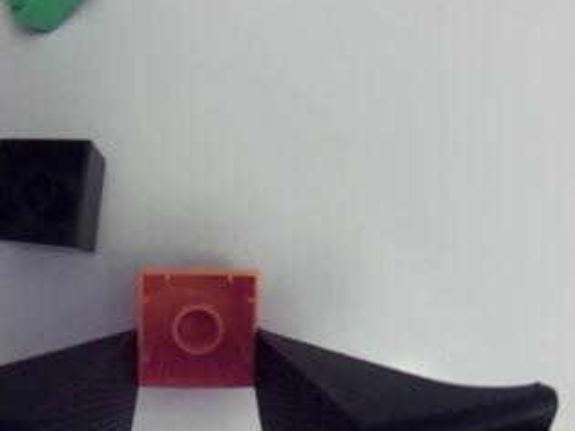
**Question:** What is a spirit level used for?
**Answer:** It is used to check whether a surface is perfectly horizontal or vertical.

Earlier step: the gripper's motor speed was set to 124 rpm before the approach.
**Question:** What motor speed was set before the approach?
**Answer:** 124 rpm

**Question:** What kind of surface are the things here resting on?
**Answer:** They are on a plain, smooth, whitish surface.

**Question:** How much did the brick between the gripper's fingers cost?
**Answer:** I can't tell its price from a photo.

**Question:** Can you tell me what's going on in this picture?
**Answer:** A dark gripper has its two fingers on either side of an orange-red toy brick with its hollow side showing, with a dark brick nearby and part of a green object in the top left corner, all against a pale background.

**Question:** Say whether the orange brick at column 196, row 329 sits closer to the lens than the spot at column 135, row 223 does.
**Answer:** Yes

